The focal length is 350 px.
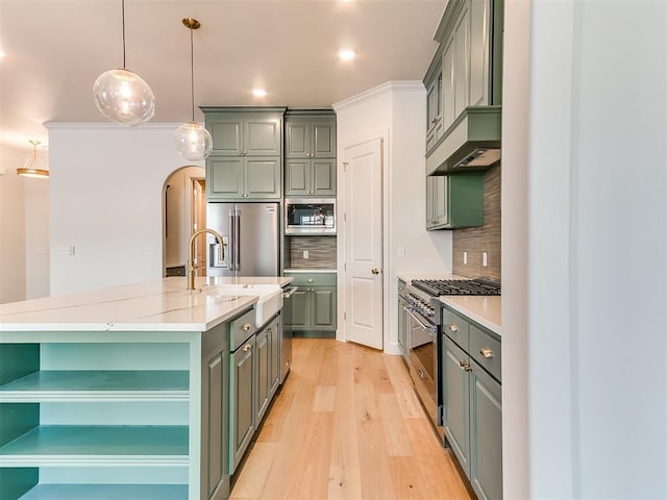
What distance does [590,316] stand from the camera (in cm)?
74

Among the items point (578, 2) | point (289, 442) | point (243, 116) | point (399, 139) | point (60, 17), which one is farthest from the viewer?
point (243, 116)

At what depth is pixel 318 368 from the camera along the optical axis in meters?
3.40

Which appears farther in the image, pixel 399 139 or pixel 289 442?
pixel 399 139

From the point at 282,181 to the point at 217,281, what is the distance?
6.65 feet

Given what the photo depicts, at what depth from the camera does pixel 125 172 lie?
16.7 ft

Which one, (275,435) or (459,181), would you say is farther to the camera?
(459,181)

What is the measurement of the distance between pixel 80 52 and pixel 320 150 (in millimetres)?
2633

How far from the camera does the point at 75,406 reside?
1515 millimetres

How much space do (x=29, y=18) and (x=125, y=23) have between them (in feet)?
2.40

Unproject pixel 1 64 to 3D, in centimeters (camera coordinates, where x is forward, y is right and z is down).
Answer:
(342, -329, -184)

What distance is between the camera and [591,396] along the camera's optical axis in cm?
74

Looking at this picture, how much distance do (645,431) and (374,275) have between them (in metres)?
3.20

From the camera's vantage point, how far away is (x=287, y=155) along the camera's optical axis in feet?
15.1

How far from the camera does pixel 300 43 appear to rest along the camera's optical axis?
10.00 feet

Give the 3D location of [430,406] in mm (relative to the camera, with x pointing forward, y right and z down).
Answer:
(2180, 616, 991)

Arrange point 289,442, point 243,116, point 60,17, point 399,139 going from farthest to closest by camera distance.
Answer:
point 243,116
point 399,139
point 60,17
point 289,442

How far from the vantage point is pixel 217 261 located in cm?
452

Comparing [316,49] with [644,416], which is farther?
[316,49]

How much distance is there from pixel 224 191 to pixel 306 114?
4.91 ft

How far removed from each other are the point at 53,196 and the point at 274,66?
13.0 ft

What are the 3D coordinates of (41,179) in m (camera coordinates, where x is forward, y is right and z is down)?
(6.79, -5.75, -1.38)

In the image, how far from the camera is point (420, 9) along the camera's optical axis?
262cm
